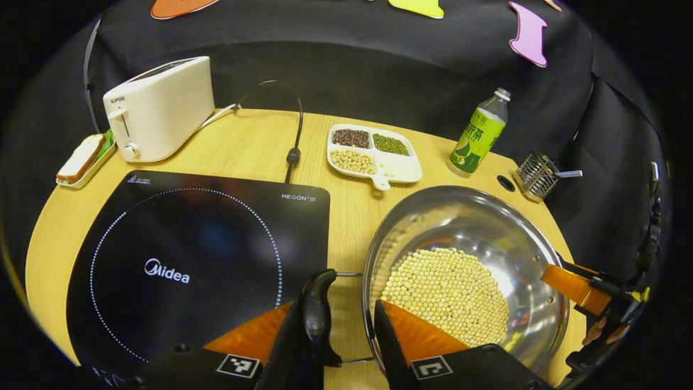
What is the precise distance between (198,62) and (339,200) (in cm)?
37.6

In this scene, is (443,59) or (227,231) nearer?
(227,231)

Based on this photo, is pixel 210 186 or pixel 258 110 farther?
pixel 258 110

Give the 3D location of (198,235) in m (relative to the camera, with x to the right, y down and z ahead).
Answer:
(-0.141, 0.041, 0.180)

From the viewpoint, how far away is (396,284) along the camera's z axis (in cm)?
19.1

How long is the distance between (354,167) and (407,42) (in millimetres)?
417

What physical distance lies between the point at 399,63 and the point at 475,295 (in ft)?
1.848

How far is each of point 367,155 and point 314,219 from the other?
16.7cm

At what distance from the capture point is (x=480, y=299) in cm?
19.0

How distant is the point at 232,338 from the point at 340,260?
143mm

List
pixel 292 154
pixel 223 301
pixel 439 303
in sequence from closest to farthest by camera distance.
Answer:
pixel 223 301
pixel 439 303
pixel 292 154

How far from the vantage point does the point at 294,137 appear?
37.9cm

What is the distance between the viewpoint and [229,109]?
0.429 metres

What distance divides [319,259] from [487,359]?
164 mm

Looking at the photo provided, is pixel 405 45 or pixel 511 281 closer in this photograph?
pixel 511 281

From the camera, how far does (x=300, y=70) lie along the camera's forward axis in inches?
18.19

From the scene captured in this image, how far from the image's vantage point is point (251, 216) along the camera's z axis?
0.212 meters

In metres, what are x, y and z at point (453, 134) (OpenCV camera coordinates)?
(0.312, -0.205, 0.590)

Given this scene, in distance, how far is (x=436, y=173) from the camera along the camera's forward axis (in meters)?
0.373

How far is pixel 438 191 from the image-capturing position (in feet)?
0.694

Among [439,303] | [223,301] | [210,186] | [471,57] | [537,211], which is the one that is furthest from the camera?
[471,57]

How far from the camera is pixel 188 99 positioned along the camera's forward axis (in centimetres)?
28.2

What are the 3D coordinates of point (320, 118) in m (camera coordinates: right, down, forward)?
(-0.054, -0.186, 0.454)
